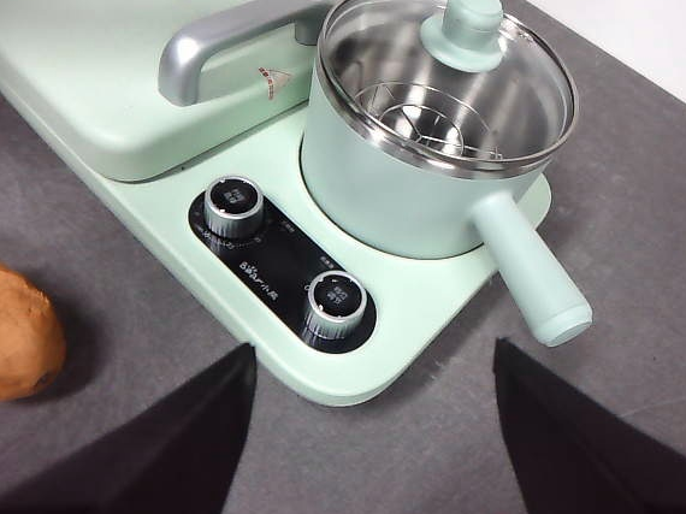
If arms enter from the left and right edges of the photo and the nearer arm always does the grasp, should the left arm take the chrome handle? -> Yes
Printed on a clear overhead transparency and flipped over, which side of the lid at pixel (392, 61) would the chrome handle show up on, right or left? -> Right
On which side of the potato, right or left as the camera sees it, should a brace go so it doesn't tip when the gripper pushes it sideways? -> Left
Which edge of the image, left or right, should be trimmed inward to remove the potato while keeping the lid? -> Left
If the image is revealed gradually from the bottom up, which of the lid or the potato appears first? -> The potato
